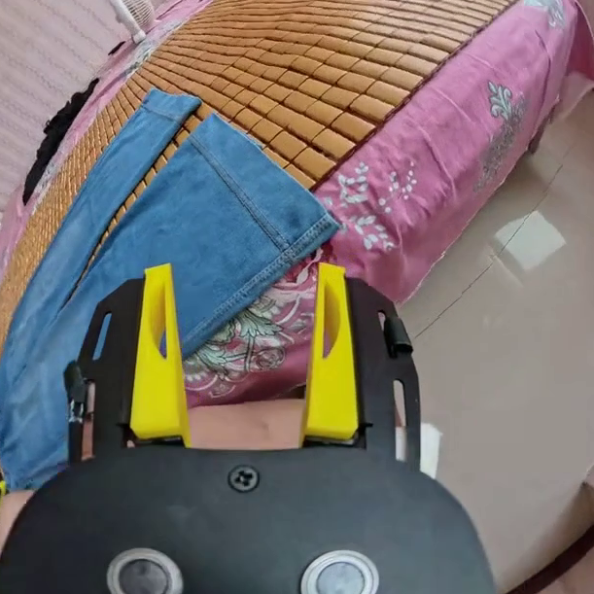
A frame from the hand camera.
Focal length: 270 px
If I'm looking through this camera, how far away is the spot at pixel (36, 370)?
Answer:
40.1 cm
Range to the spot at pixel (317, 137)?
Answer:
24.7 cm
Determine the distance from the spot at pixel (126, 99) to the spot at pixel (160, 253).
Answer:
65.6 cm
